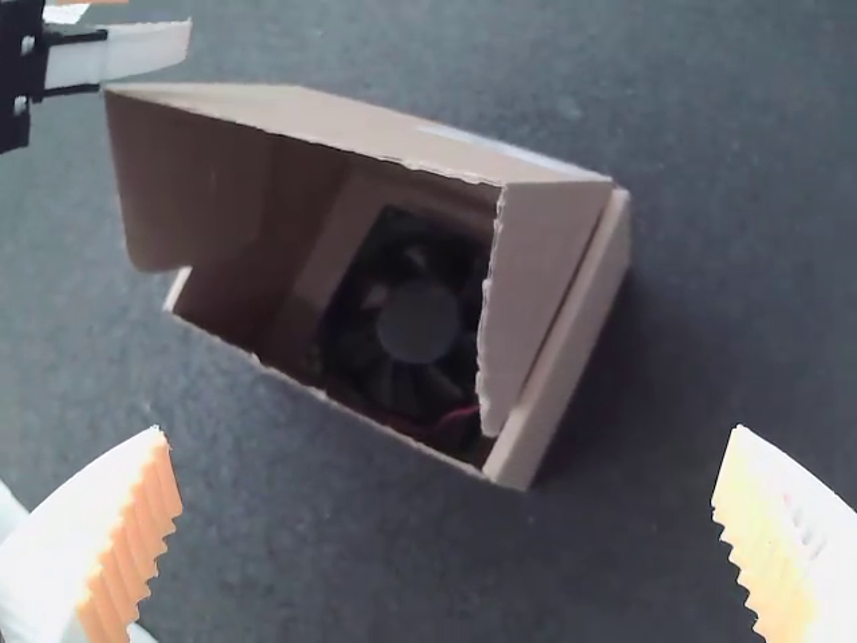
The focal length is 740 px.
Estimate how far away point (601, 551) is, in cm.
33.4
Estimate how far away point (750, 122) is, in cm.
36.8
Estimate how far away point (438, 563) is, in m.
0.35
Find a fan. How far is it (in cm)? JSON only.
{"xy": [418, 322], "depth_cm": 35.5}
